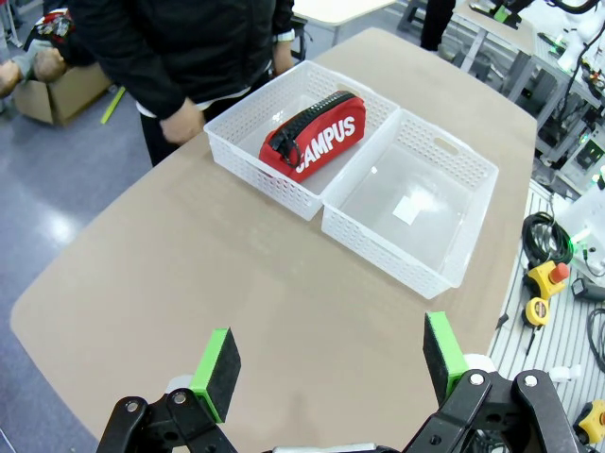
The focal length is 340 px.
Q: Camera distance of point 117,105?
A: 1.870m
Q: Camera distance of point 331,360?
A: 0.412m
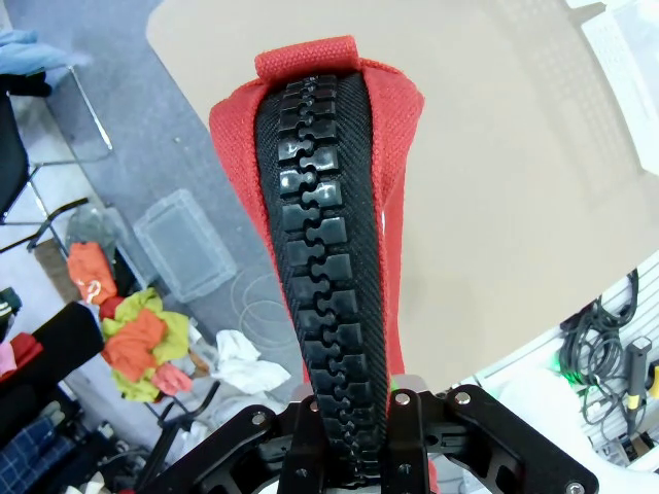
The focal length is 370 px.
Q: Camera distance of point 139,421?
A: 1.861m
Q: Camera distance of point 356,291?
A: 0.080m
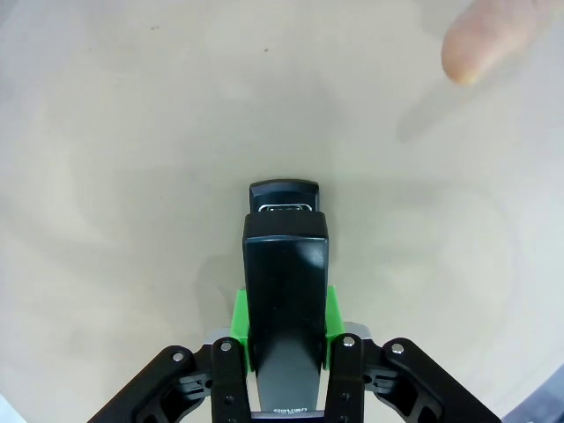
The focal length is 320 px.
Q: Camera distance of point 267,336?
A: 0.114m
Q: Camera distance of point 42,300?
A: 0.166m
